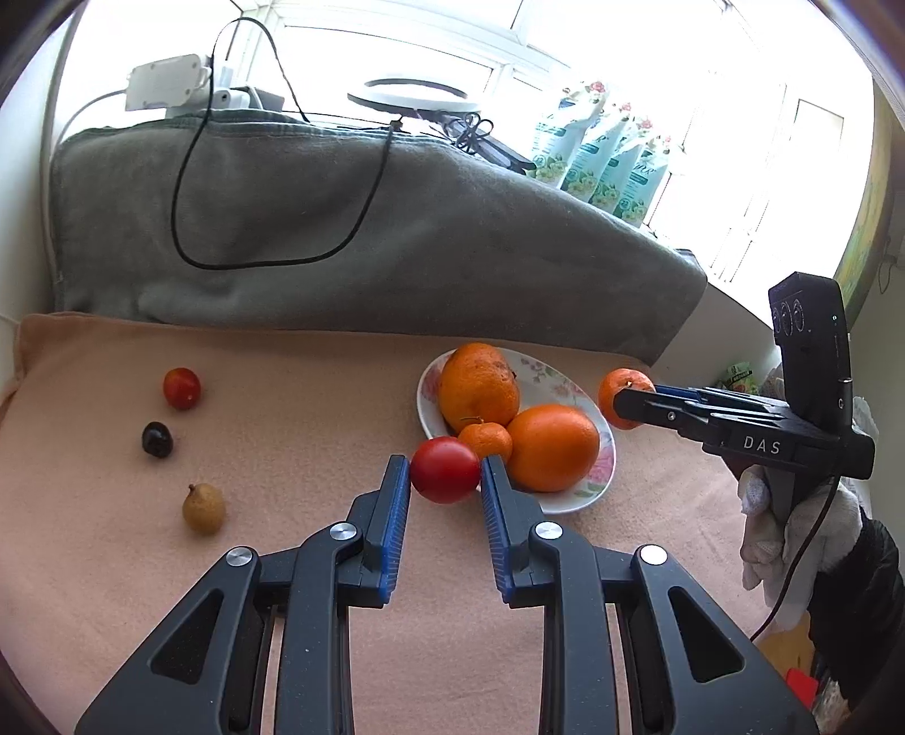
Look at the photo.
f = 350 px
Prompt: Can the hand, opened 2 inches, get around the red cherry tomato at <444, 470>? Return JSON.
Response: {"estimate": true}

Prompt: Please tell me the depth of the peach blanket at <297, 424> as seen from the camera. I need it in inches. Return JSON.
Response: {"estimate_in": 9.4}

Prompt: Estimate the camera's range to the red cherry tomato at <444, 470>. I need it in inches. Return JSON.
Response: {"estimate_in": 4.5}

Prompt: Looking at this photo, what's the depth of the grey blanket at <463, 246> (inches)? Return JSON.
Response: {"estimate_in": 11.0}

